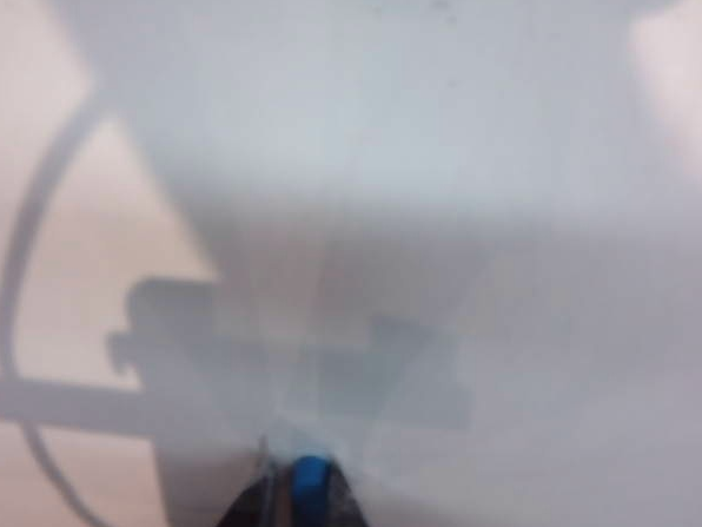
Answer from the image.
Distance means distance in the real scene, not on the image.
Query: Work out how far point (611, 342) is from point (683, 192).
Result: About 22 mm.
Query: Work out how far point (584, 434) is from point (157, 416).
Result: About 69 mm.
Query: Work out how far point (123, 190) is from point (541, 343).
Result: About 62 mm.
Query: Point (541, 343) is how far from the camera?
Result: Estimated at 75 mm.
Query: What distance separates point (611, 342) from the camera?
Result: Its depth is about 74 mm.
Query: Depth of point (683, 192) from the viewer?
Result: It's roughly 65 mm from the lens.
Query: How far does the camera sit from point (123, 190)?
Result: Point (123, 190) sits about 74 mm away.
